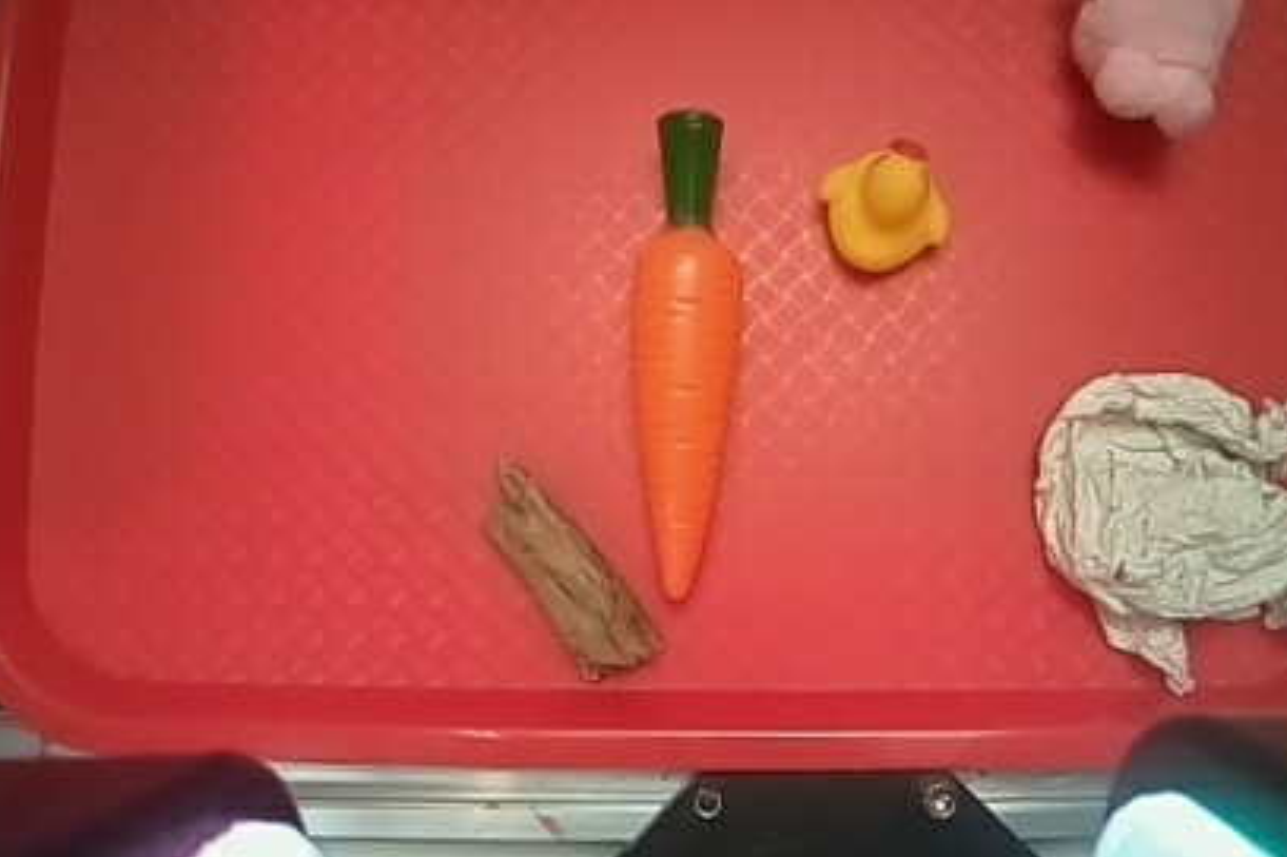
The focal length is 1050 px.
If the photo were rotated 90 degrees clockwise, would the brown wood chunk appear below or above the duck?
above
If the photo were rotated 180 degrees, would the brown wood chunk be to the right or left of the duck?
right
